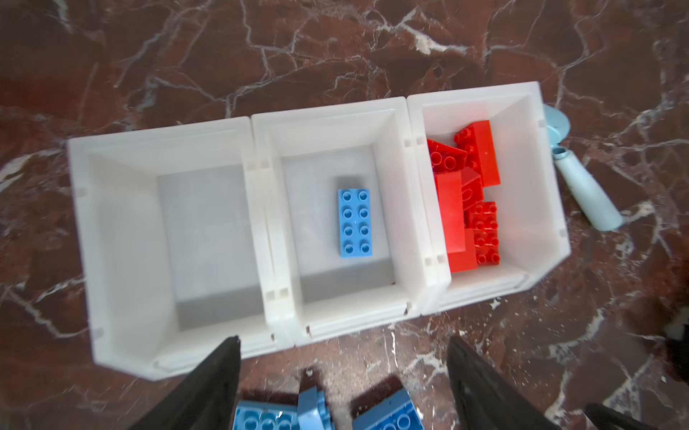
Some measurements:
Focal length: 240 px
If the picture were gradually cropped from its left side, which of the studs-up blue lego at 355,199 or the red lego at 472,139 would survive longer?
The red lego

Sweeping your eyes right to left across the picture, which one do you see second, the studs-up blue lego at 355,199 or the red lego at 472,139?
The studs-up blue lego

